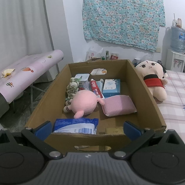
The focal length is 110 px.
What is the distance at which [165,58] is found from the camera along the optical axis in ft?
4.895

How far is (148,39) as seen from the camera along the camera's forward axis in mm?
1435

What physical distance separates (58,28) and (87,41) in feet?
2.002

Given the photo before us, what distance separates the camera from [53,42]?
4.208ft

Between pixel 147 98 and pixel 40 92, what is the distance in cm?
123.5

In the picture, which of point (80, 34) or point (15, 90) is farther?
point (80, 34)

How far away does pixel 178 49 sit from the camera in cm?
117.5

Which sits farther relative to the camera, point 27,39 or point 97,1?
point 97,1

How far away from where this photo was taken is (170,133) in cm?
7.4

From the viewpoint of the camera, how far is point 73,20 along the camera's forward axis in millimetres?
1274

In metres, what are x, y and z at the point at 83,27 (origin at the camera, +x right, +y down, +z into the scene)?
(-0.141, -1.035, 1.565)

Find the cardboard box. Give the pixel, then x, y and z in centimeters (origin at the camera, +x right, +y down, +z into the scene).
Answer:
[153, 101], at (13.0, 1.9, 21.1)

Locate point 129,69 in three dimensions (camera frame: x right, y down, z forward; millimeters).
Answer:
(140, -88, 404)

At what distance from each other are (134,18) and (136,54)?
0.596m

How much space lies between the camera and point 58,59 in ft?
3.157

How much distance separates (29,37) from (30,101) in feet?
2.474

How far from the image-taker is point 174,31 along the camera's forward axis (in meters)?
1.113

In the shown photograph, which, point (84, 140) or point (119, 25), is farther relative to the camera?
point (119, 25)
